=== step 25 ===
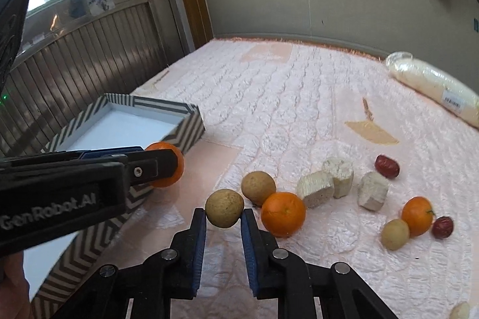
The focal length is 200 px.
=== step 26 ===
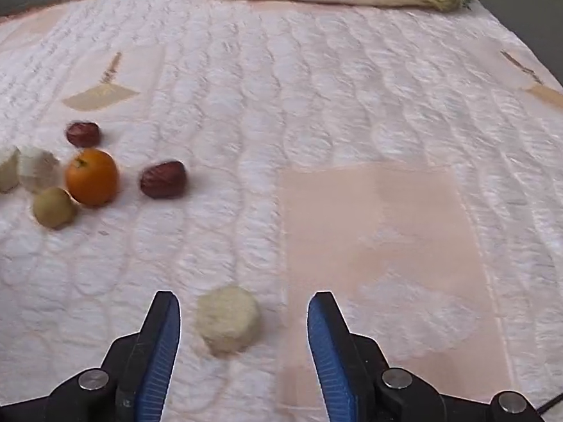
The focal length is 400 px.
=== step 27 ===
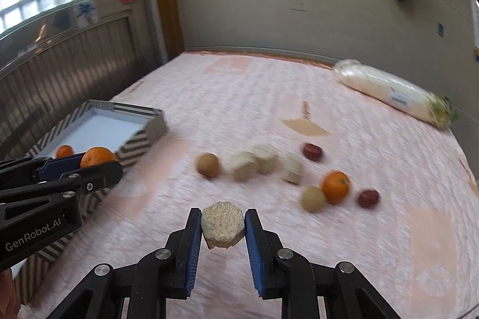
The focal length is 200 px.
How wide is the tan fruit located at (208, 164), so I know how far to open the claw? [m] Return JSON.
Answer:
{"answer_m": 0.030}
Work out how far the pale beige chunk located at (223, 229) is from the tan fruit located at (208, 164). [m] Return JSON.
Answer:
{"answer_m": 0.111}
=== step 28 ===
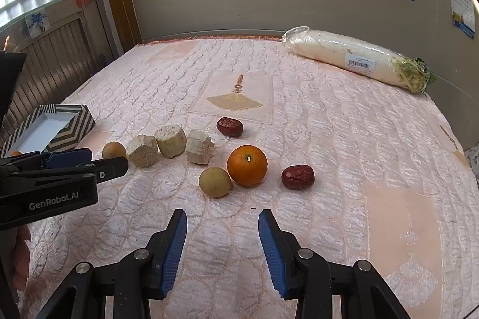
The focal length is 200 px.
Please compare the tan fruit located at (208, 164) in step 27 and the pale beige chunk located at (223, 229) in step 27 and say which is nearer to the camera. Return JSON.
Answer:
{"answer": "pale beige chunk"}
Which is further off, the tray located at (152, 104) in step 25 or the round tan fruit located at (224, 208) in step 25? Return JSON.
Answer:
{"answer": "tray"}
